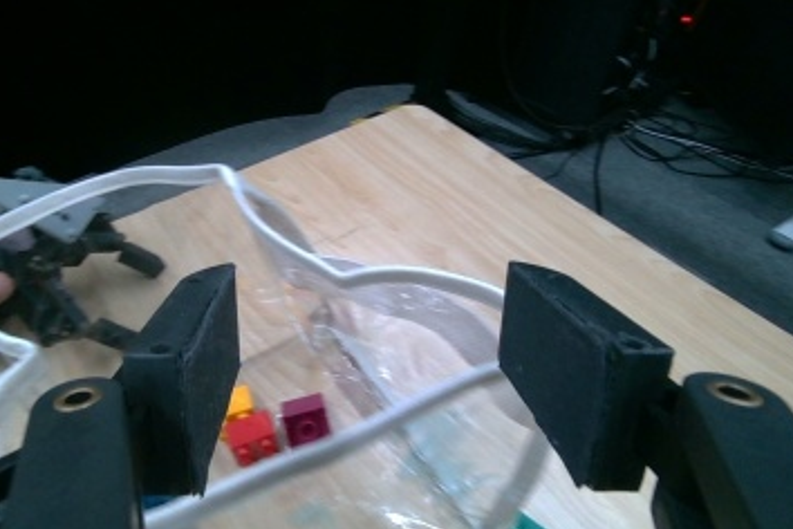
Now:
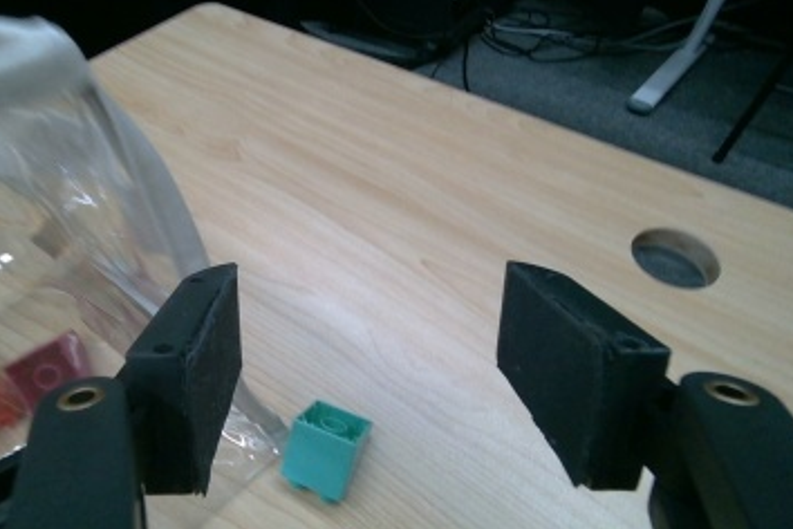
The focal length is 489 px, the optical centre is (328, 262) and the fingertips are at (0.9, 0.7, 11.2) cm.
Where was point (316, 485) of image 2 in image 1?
out of view
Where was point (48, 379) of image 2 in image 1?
[307, 432]
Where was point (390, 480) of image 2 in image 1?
out of view
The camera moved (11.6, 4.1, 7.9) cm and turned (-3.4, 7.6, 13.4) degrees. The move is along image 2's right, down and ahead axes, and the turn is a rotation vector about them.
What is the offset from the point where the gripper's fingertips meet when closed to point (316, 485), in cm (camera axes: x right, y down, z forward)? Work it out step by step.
Match in image 1: out of view, so can't triangulate
Depth ≈ 22.0 cm
Right of the camera = (x − centre x) × depth / focal length = (316 − 328) × 22.0 / 489 = -0.5 cm
Down from the camera = (y − centre y) × depth / focal length = (485 − 262) × 22.0 / 489 = 10.0 cm
Offset = (right, down, depth) − fingertips = (-0.5, 10.0, 22.0) − (0.9, 0.7, 11.2) = (-1.4, 9.3, 10.8) cm
If I closed now, would that point be between the fingertips? no
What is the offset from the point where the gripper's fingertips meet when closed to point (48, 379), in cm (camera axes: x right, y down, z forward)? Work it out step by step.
Match in image 1: (307, 432)
Lens distortion: small
Without the rotation = (307, 432) rotated by (3.4, -7.6, -13.4) degrees = (279, 409)
Disparity in x = 279 − 48 = 231 px
Pixels from centre = 279 − 328 = -49 px
Depth = (focal length × move right − pixels from centre × move ahead) / disparity = (489 × 11.6 − (-49) × 7.9) / 231 = (5672.4 − (-387.1)) / 231 = 6059.5 / 231 = 26.2 cm
Right of the camera ≈ -15.2 cm
Down from the camera ≈ 6.4 cm
Offset = (right, down, depth) − fingertips = (-15.2, 6.4, 26.2) − (0.9, 0.7, 11.2) = (-16.1, 5.7, 15.0) cm
If I closed now, would that point be between the fingertips? no
